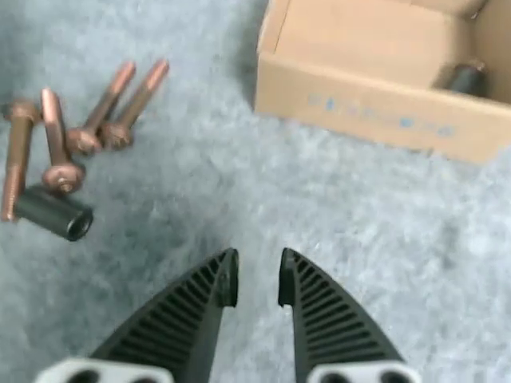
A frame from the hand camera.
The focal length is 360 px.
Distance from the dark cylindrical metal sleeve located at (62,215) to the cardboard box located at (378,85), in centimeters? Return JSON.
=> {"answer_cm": 17.6}
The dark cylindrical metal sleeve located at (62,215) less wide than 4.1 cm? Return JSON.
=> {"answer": true}
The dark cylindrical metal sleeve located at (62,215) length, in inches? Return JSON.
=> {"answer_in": 1.5}
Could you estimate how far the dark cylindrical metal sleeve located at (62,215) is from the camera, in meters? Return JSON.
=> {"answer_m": 0.182}
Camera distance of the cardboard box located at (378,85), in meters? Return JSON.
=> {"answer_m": 0.191}
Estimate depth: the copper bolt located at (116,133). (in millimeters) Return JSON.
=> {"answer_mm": 208}
